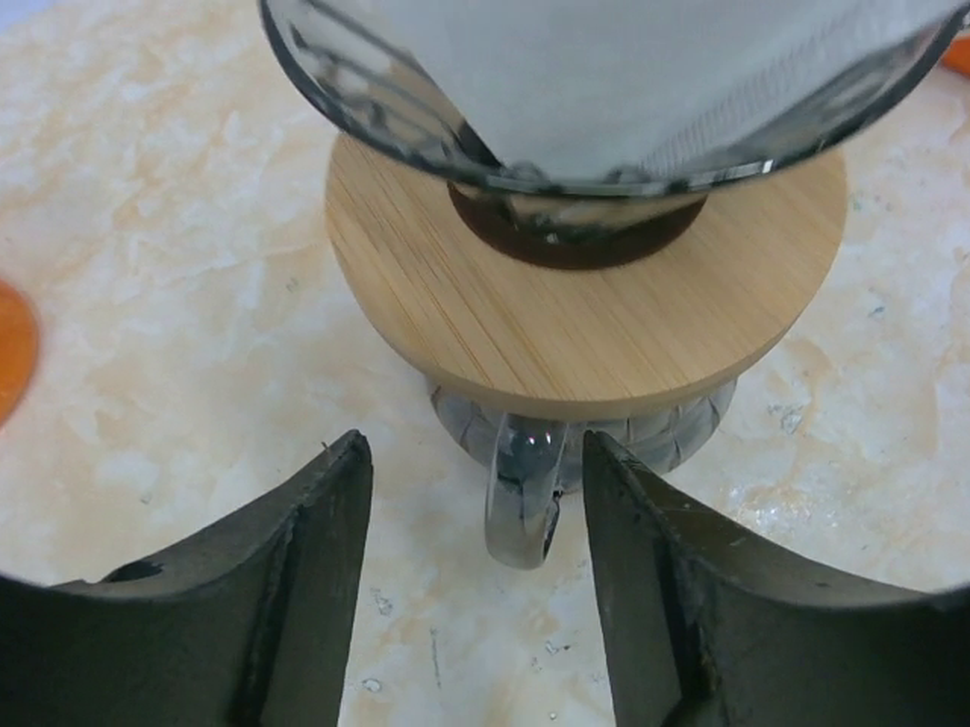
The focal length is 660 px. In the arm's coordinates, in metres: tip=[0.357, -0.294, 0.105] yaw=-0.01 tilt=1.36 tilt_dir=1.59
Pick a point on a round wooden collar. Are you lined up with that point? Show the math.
Round wooden collar: at (561, 344)
Going straight down, the gripper lands at: (481, 462)
Error right in the picture ~ 0.021 m
Error up in the picture ~ 0.013 m
Picture right, in the arm's axes = (cos(yaw), sin(yaw)) = (cos(-0.01), sin(-0.01)) = (1.000, -0.010)
Picture up, in the arm's axes = (-sin(yaw), cos(yaw)) = (0.010, 1.000)
Move = error right * picture right + error up * picture up = 0.021 * (1.000, -0.010) + 0.013 * (0.010, 1.000) = (0.021, 0.013) m
Target = tip + move = (0.357, -0.294) + (0.021, 0.013) = (0.378, -0.281) m
Length of the move = sqrt(0.021**2 + 0.013**2) = 0.025 m
Lined up (within 0.02 m)? 0.025 >= 0.02, so no
